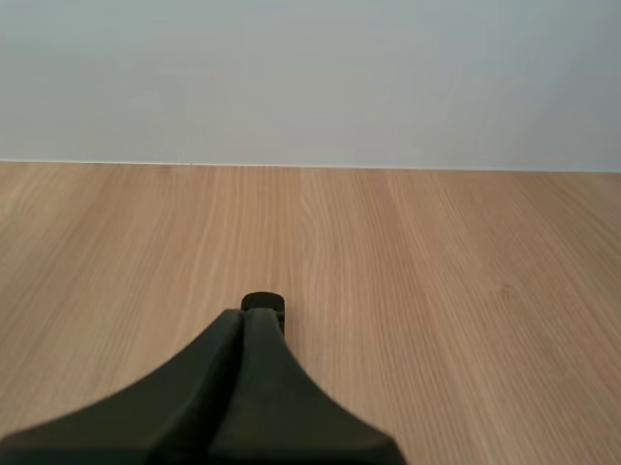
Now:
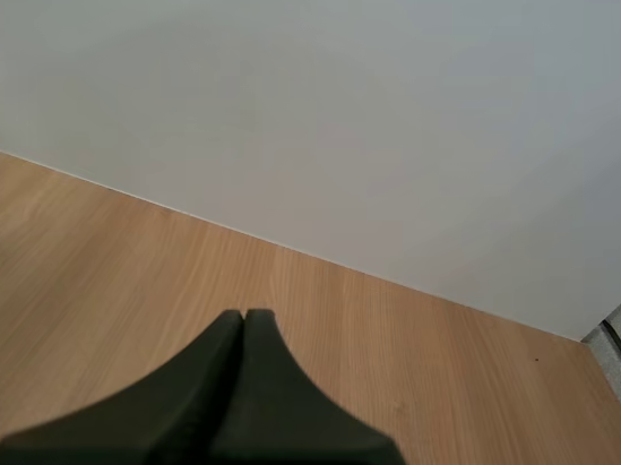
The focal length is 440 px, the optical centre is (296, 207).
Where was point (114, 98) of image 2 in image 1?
[61, 48]
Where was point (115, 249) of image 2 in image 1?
[116, 216]
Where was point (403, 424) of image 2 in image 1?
[515, 306]
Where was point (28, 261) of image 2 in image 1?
[17, 252]
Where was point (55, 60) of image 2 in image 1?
out of view
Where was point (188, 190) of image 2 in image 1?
[180, 134]
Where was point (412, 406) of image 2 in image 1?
[518, 284]
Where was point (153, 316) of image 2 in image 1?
[174, 269]
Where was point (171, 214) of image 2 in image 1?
[171, 169]
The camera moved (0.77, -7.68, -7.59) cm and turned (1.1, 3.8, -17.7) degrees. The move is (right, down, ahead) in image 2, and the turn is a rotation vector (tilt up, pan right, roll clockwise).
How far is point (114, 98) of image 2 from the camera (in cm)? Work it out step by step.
In image 1: (61, 48)
Lens distortion: small
Without the rotation = (61, 48) rotated by (-1.1, -3.8, 17.7) degrees = (86, -18)
Disparity in y = -18 - 98 = -116 px
Pixels from centre = -18 - 207 = -225 px
Depth = (focal length × move down - pixels from centre × move ahead) / disparity = (440 × (-7.68) - (-225) × (-7.59)) / (-116) = (-3379.2 - 1707.75) / (-116) = -5086.95 / (-116) = 43.9 cm
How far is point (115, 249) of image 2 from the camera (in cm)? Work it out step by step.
In image 1: (116, 216)
Lens distortion: small
Without the rotation = (116, 216) rotated by (-1.1, -3.8, 17.7) degrees = (86, 163)
Disparity in y = 163 - 249 = -86 px
Pixels from centre = 163 - 207 = -44 px
Depth = (focal length × move down - pixels from centre × move ahead) / disparity = (440 × (-7.68) - (-44) × (-7.59)) / (-86) = (-3379.2 - 333.96) / (-86) = -3713.16 / (-86) = 43.2 cm
